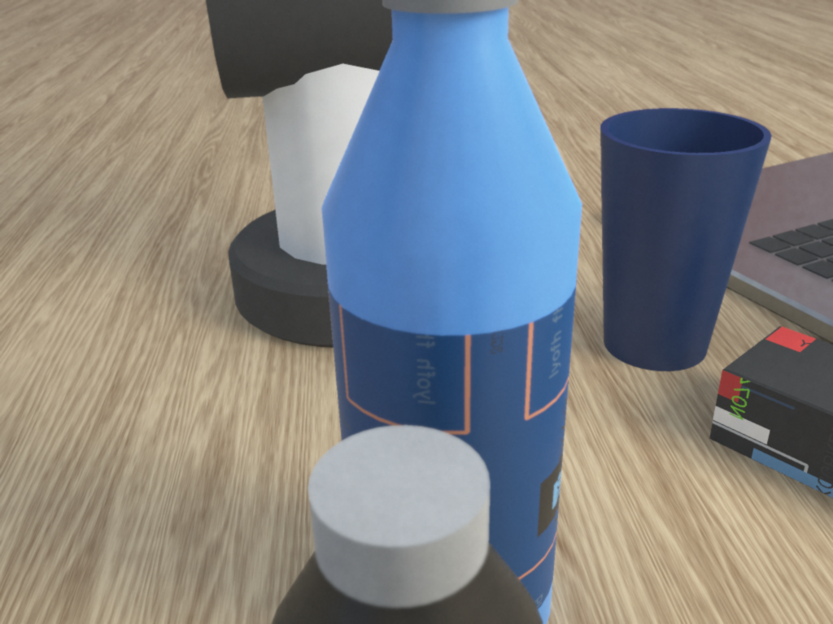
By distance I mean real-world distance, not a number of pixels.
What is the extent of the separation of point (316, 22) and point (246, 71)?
40 mm

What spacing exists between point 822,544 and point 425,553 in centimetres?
21.9

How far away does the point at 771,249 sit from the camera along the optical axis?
1.533 feet

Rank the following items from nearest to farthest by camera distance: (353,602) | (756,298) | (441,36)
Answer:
1. (353,602)
2. (441,36)
3. (756,298)

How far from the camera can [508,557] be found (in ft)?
0.73

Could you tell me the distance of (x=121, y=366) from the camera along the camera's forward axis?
399 mm

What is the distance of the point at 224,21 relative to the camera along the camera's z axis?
13.36 inches

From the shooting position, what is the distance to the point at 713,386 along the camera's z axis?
37.1 centimetres

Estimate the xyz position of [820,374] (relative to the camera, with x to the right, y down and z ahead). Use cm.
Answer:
(15.7, 2.4, 31.4)

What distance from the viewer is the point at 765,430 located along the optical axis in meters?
0.32

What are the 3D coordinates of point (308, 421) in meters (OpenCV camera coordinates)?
(-0.047, 0.048, 0.355)

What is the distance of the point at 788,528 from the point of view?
0.957 ft

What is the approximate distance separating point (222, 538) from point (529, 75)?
2.433 feet

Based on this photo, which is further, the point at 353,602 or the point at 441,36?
the point at 441,36

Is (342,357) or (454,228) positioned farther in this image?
(342,357)

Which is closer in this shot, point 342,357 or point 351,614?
point 351,614

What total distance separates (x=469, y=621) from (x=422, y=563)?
0.058ft

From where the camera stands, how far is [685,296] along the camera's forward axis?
14.12 inches

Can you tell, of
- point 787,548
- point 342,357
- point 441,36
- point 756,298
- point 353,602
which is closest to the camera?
point 353,602

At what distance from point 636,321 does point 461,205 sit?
8.68 inches

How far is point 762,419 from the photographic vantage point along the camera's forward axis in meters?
0.32

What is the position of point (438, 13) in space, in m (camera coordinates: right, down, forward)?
(0.005, -0.062, 0.168)
